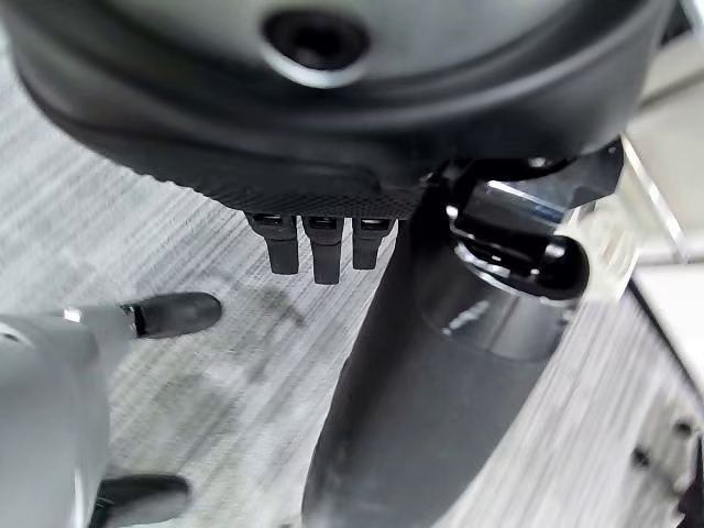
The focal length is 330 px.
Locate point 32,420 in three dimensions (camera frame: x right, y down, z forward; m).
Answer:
(-0.189, 0.080, 0.187)

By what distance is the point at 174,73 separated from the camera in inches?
1.90

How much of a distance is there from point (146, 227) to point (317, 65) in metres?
0.624

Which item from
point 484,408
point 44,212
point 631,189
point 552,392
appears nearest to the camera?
point 484,408

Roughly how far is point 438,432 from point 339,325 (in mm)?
627

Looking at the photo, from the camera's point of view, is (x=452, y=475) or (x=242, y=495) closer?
(x=452, y=475)

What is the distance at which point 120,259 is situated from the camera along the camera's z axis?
0.540 metres

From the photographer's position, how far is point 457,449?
0.076m

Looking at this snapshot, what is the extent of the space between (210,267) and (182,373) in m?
0.184

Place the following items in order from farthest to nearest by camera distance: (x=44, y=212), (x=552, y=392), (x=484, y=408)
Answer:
(x=552, y=392)
(x=44, y=212)
(x=484, y=408)

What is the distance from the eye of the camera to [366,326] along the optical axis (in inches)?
3.35

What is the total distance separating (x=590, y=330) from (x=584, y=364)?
0.354 ft

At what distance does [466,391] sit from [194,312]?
0.560m

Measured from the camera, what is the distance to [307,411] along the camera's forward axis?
0.661 metres

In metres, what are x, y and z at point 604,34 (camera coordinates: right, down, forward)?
(0.027, -0.028, 0.038)

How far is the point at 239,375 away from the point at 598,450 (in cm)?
112.8

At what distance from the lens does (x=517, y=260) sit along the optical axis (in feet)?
0.213

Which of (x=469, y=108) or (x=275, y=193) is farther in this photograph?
(x=275, y=193)

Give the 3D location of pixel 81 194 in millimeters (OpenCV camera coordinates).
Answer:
(-446, -130, 523)

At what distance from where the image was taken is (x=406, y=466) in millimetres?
80

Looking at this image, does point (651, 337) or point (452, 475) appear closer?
point (452, 475)

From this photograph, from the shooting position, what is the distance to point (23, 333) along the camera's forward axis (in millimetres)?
221

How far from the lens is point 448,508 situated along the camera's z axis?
8.5 centimetres
